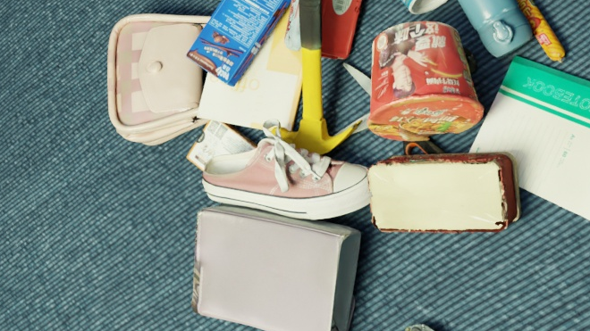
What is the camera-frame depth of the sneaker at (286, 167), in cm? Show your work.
Edges: (205, 165), (370, 198)
Physical span across the line of sight ≈ 21.6 cm
Apparent span = √((370 - 205)² + (198 - 165)²) = 168 px
Focal length ≈ 820 px
Distance = focal length × physical span / apparent span = 820 × 21.6 / 168 = 105.4 cm
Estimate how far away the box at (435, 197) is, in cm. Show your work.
Edges: (370, 192), (519, 192)
Physical span across the line of sight ≈ 17.6 cm
Apparent span = 519 - 370 = 149 px
Distance = focal length × physical span / apparent span = 820 × 17.6 / 149 = 96.9 cm
